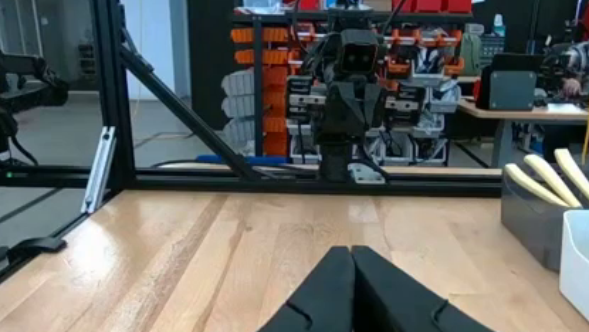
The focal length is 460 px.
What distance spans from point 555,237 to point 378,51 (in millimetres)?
307

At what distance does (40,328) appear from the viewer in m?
0.404

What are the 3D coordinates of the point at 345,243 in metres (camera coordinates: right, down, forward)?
(0.065, 0.098, 0.577)

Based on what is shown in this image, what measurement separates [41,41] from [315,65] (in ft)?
16.590

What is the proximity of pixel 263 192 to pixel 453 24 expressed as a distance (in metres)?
1.787

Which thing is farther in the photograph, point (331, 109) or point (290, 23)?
point (290, 23)

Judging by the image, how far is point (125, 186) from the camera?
0.777 m

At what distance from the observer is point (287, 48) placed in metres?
2.595

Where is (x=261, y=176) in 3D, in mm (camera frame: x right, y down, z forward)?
(-54, 19, 774)

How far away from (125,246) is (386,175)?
1.402ft

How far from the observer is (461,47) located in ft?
7.665

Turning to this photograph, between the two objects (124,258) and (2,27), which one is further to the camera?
(2,27)

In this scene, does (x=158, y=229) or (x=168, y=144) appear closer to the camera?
(x=158, y=229)

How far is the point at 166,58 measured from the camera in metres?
5.056

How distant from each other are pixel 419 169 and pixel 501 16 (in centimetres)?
426.0

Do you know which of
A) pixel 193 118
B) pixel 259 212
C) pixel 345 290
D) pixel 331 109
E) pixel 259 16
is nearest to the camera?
pixel 345 290

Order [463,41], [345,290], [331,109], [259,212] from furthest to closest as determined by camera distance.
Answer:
[463,41] → [259,212] → [331,109] → [345,290]

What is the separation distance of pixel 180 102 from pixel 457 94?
176.5 centimetres

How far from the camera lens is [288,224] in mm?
639

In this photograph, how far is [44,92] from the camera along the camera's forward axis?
0.922 metres

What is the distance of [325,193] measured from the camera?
0.764 meters

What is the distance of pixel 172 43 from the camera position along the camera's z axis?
5027 millimetres

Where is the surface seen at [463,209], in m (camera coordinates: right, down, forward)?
(0.259, 0.067, 0.698)
